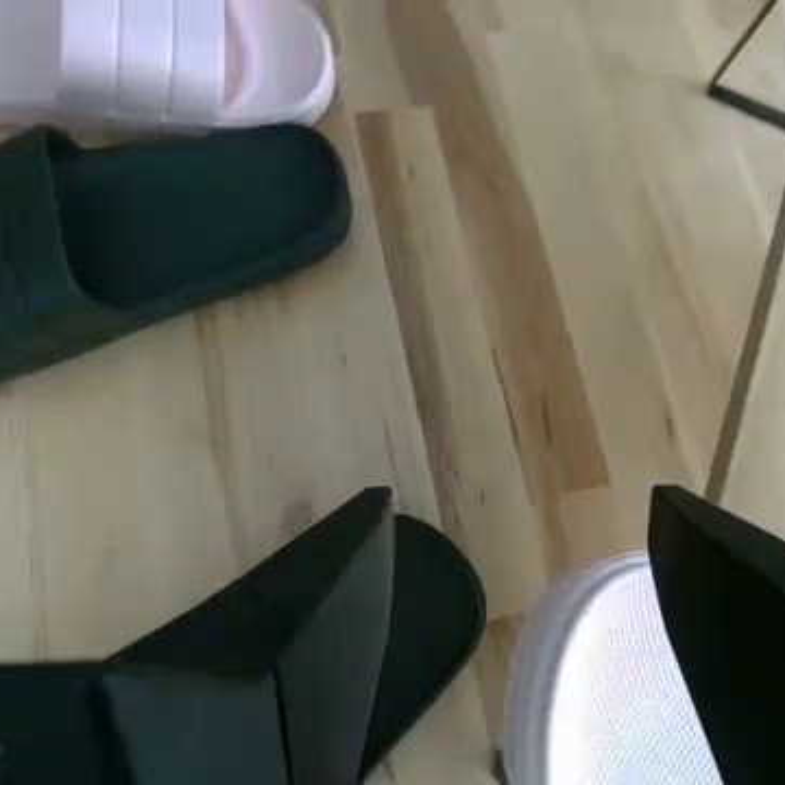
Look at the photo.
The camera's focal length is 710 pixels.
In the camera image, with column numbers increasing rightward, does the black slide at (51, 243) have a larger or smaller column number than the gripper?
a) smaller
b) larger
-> a) smaller
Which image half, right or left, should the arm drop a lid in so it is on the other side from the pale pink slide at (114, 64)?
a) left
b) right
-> b) right
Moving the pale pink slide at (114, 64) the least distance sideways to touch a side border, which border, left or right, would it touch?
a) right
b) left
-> b) left
